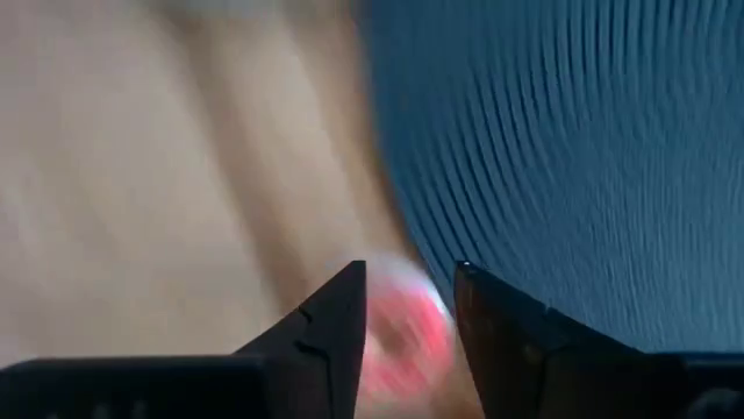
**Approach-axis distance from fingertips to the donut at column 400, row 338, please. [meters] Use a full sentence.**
In the gripper's forward direction, the gap from the tips to the donut at column 400, row 338 measures 0.03 meters.

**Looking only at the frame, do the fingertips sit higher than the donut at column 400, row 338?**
Yes.

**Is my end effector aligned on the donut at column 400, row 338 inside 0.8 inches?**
No.

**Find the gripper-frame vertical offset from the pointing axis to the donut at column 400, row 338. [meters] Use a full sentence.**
The TCP, moving up or down in the end effector's frame to center on the donut at column 400, row 338, needs to go 0.04 meters down.

